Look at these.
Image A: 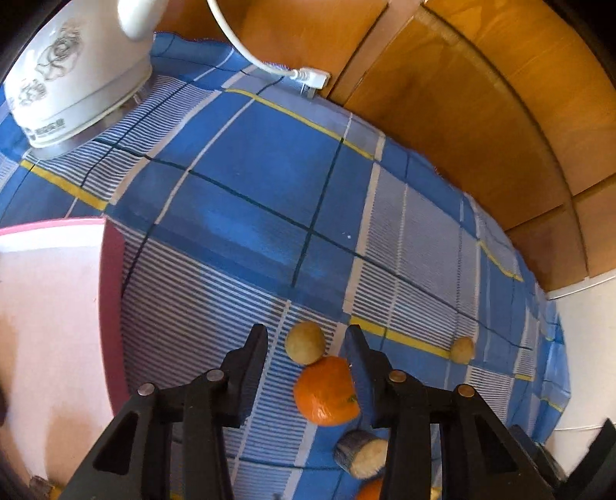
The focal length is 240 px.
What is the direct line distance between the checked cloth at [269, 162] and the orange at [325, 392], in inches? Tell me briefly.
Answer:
Somewhere around 6.2 inches.
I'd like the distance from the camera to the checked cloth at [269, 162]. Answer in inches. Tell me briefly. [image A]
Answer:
6.4 inches, roughly.
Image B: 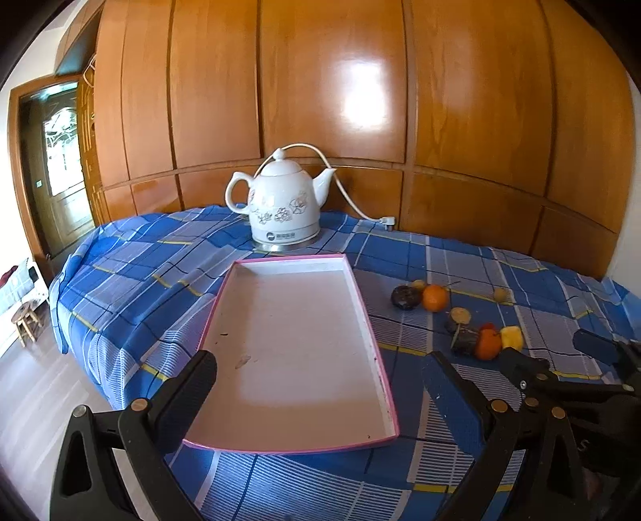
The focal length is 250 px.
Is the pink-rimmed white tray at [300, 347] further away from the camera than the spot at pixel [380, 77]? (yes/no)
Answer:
No.
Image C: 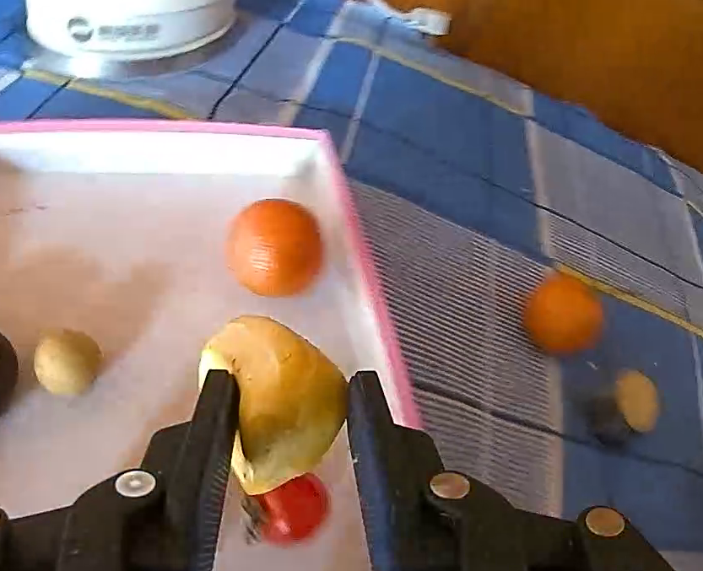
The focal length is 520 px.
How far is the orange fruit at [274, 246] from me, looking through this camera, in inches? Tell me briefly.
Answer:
About 7.6 inches.
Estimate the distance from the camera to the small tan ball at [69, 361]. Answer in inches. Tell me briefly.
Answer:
It's 6.0 inches away.
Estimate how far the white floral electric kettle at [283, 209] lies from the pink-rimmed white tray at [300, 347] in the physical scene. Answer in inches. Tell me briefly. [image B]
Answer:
Straight line: 10.7 inches.
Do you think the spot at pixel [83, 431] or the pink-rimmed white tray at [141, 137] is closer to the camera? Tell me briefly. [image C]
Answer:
The spot at pixel [83, 431] is nearer.
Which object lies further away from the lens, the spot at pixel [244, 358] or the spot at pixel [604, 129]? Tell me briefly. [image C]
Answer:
The spot at pixel [604, 129] is the farther one.
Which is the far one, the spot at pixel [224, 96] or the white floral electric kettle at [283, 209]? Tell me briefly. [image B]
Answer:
the spot at pixel [224, 96]
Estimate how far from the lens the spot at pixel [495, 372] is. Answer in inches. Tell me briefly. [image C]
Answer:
Around 9.3 inches.
